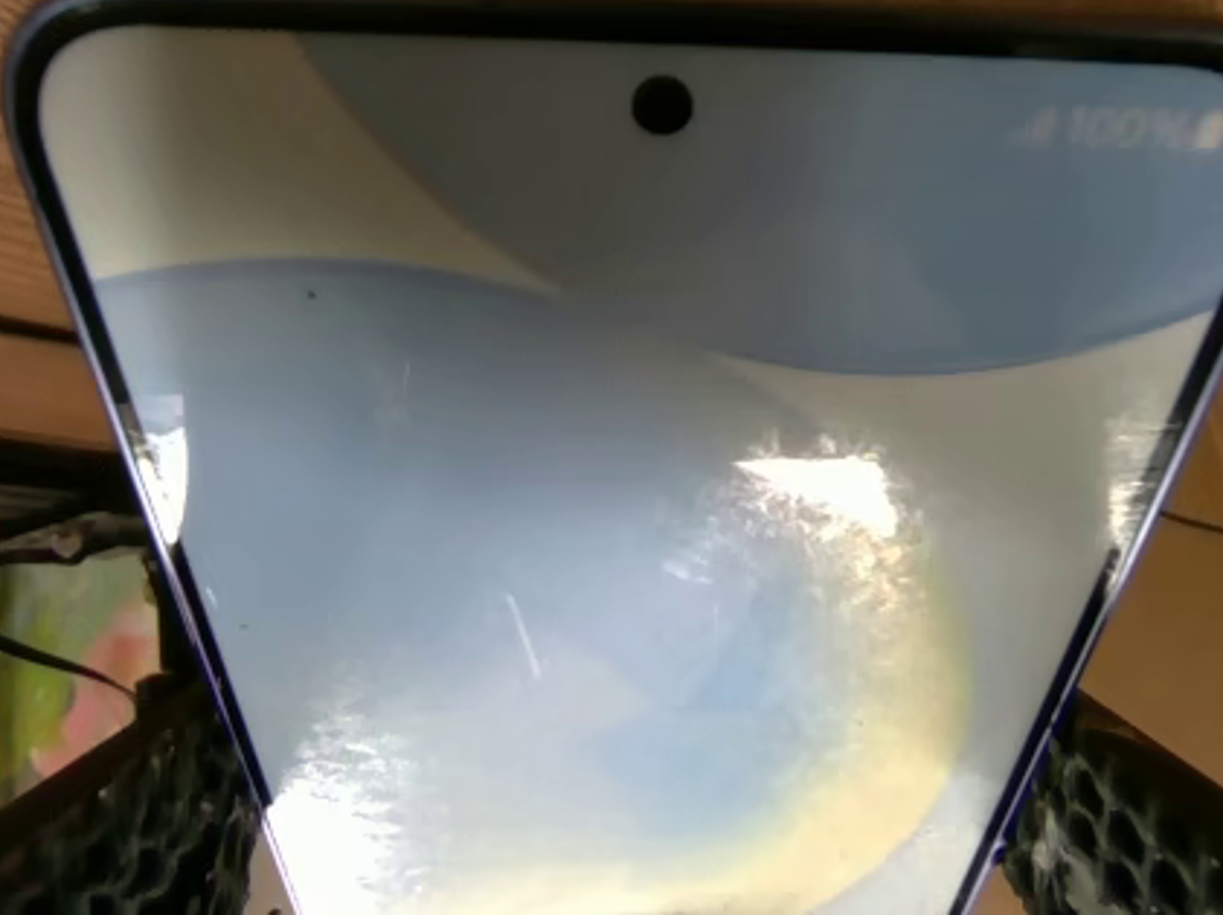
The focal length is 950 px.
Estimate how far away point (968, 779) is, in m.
0.087
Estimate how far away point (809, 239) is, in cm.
5.8
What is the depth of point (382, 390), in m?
0.064
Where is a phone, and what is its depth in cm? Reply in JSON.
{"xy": [655, 451], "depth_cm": 6.7}
